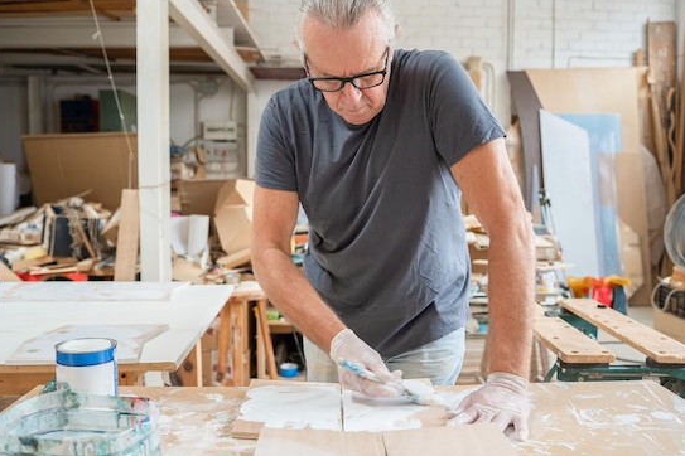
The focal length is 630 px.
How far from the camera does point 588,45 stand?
21.6ft

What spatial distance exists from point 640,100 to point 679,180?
0.92 meters

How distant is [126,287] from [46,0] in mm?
1989

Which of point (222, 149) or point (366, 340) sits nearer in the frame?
point (366, 340)

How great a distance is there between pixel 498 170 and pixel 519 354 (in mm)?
396

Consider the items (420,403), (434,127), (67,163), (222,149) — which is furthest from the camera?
(222,149)

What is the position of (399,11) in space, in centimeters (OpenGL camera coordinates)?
(59, 222, -654)

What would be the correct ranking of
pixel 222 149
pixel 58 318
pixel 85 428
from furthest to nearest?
1. pixel 222 149
2. pixel 58 318
3. pixel 85 428

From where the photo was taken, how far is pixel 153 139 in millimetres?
3201

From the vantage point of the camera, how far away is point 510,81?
6.47m

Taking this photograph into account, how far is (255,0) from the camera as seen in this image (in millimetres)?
6494

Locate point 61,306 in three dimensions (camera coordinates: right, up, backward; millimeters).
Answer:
(-1121, -315, -2558)

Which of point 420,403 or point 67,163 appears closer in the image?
point 420,403

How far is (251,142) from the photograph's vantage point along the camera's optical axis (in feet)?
21.3

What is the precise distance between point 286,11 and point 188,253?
129 inches

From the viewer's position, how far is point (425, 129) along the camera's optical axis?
4.91ft

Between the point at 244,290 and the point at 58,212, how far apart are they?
130 cm

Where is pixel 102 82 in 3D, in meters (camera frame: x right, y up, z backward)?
(-2.45, 1.49, -6.58)

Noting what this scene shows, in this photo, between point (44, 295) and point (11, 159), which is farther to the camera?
point (11, 159)

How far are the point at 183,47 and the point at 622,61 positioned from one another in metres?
4.47

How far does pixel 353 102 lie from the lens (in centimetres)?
144

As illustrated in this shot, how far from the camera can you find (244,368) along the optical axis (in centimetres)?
386

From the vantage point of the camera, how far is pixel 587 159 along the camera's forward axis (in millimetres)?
6292
